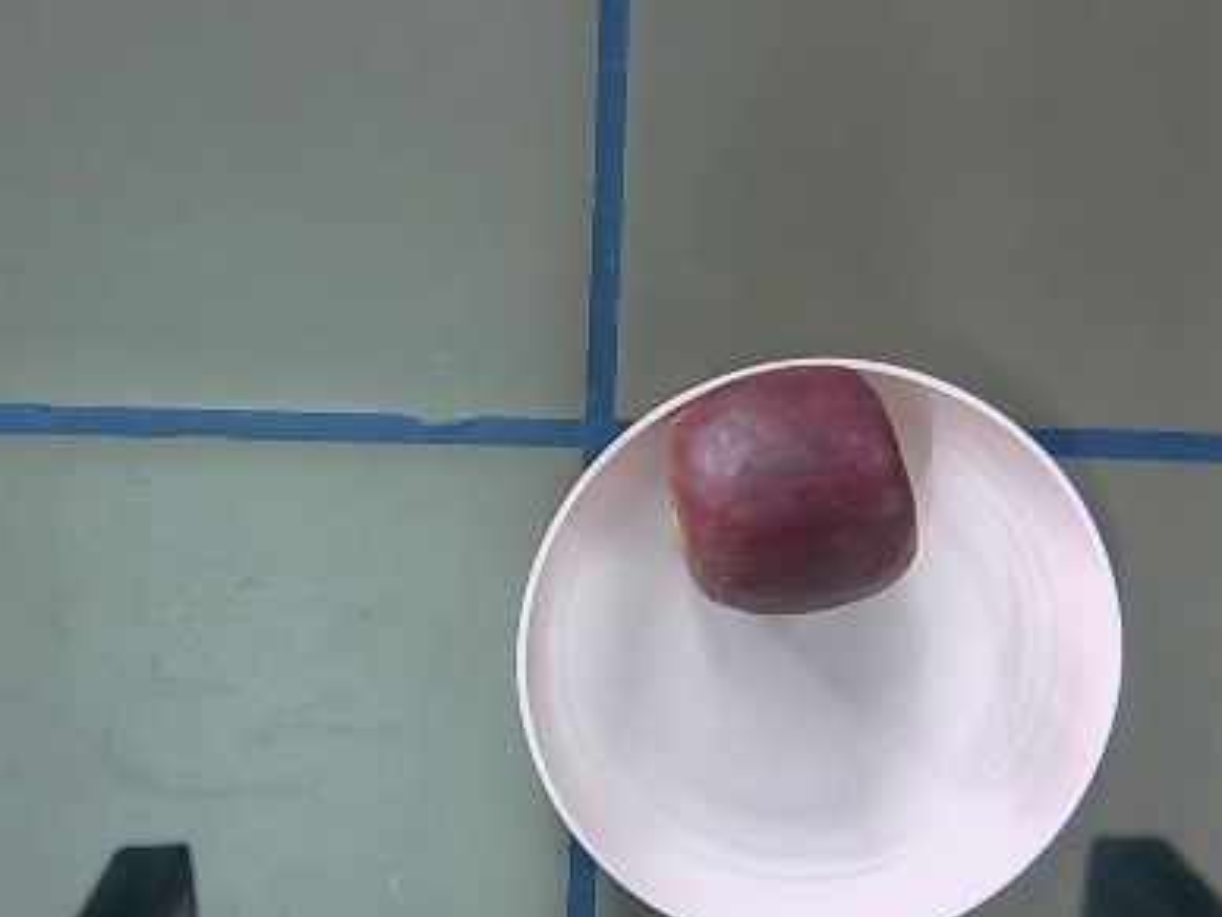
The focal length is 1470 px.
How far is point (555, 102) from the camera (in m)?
0.488
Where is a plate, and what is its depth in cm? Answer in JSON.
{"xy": [829, 779], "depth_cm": 51.1}
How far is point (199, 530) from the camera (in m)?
0.508
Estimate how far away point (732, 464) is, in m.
0.435
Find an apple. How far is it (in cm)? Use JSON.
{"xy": [795, 502], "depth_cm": 42.9}
